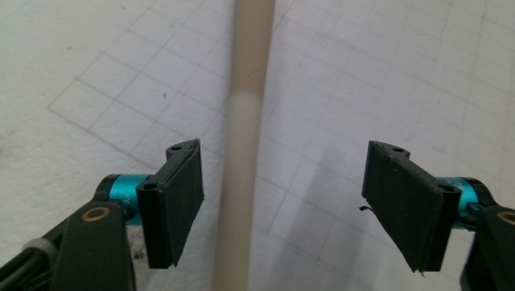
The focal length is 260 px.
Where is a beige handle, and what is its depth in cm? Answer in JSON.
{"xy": [235, 205], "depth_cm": 11.6}
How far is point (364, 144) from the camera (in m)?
0.135
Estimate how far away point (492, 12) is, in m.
0.185
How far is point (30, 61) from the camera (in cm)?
13.5
